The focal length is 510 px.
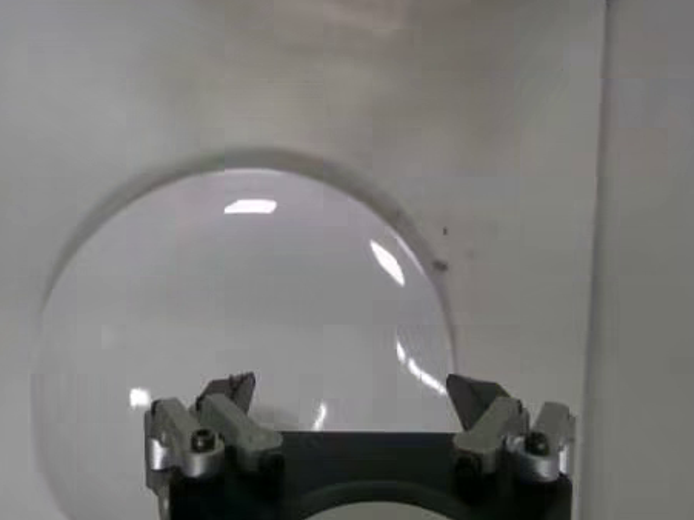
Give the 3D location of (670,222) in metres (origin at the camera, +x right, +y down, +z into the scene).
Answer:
(0.259, -0.030, 0.411)

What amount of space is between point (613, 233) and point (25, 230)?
0.494 meters

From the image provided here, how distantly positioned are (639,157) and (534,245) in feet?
0.376

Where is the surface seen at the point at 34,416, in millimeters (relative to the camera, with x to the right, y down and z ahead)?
(-222, 111, 345)

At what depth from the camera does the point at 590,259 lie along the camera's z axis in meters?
0.475

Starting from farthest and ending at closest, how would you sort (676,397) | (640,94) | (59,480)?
(640,94) > (676,397) > (59,480)

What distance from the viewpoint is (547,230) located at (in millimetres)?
466

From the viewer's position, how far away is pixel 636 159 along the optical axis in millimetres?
450

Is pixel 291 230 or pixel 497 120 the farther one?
pixel 497 120

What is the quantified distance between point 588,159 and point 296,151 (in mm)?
277

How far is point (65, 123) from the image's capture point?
0.376 m

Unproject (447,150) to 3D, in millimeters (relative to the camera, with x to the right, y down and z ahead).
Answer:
(87, -97, 448)

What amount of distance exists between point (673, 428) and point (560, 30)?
0.360m

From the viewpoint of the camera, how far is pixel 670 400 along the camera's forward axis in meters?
0.394

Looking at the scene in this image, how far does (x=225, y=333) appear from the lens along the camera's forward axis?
1.283ft

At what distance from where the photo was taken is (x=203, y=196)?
1.235ft

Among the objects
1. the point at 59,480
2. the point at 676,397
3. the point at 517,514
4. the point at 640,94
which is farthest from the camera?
the point at 640,94

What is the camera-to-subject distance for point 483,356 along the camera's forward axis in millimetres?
444

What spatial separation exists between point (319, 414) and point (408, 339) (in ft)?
0.314

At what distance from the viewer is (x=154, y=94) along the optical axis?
1.288ft

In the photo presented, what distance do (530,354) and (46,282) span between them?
0.404 m

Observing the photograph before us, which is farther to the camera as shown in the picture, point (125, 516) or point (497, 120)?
point (497, 120)

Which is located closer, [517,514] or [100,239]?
[517,514]
